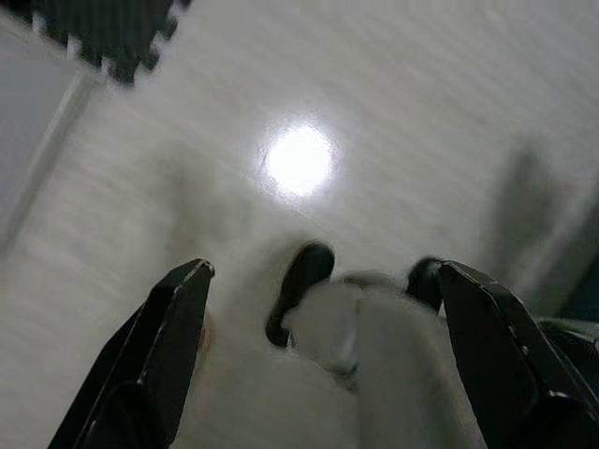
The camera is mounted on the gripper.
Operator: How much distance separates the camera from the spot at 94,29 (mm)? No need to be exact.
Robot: 497
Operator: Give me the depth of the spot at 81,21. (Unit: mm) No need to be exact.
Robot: 487
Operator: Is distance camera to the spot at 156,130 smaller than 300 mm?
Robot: no
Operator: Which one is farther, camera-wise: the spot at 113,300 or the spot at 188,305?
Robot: spot at 113,300
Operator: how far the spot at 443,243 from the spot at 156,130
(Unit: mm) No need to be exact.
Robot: 488
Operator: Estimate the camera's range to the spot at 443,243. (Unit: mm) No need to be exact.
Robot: 647
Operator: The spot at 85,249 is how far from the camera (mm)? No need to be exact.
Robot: 572
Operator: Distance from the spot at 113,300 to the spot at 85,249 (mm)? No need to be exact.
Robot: 89
